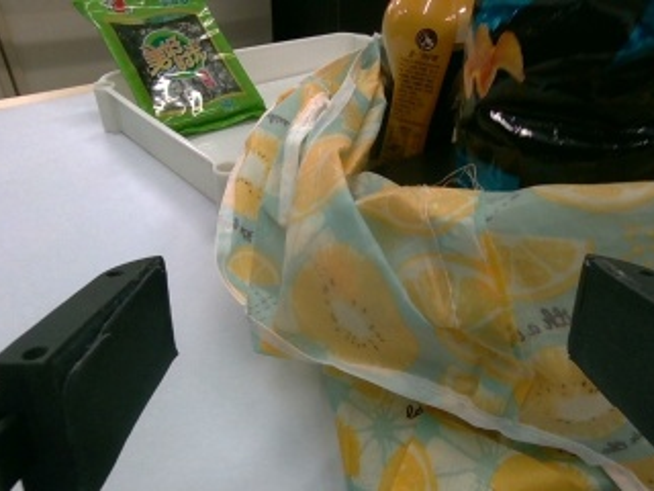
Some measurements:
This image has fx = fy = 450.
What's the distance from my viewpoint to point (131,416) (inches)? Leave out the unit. 3.1
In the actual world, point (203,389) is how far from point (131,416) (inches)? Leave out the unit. 4.8
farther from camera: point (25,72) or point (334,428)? point (25,72)
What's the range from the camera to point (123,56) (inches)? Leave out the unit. 14.0
